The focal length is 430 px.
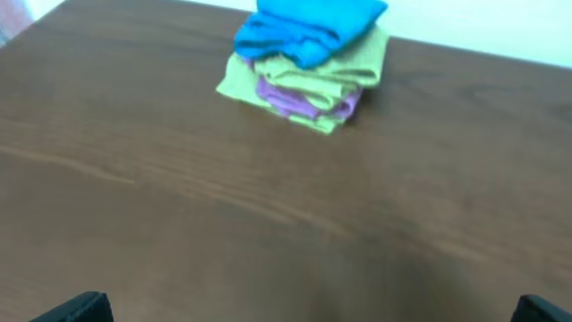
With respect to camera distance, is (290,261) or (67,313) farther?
(290,261)

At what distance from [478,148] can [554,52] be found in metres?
0.236

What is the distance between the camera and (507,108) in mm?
510

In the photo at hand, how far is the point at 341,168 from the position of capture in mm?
446

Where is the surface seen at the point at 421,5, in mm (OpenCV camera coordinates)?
(188, -215, 590)

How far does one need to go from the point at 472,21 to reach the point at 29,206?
0.576 meters

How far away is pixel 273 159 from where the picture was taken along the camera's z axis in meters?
0.455

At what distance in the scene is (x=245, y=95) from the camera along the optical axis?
0.507 metres

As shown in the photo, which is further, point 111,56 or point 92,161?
point 111,56

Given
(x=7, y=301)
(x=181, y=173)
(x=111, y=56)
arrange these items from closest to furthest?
(x=7, y=301)
(x=181, y=173)
(x=111, y=56)

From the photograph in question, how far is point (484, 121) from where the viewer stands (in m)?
0.494

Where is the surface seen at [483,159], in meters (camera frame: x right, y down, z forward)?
(0.213, -0.002, 0.454)

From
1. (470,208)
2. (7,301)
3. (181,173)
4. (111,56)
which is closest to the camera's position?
(7,301)

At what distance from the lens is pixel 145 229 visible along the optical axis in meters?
0.397

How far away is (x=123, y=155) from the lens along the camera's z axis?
45.9 cm

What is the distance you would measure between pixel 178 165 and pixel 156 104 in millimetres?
105

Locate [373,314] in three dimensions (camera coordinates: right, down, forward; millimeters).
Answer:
(70, 123, 341)

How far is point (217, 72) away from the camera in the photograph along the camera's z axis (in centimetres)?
55.5

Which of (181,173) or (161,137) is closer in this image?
(181,173)

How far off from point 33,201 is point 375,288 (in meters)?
0.326

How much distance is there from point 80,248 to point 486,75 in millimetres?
512

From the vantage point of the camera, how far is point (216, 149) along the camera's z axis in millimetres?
464

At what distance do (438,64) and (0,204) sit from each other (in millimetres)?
525
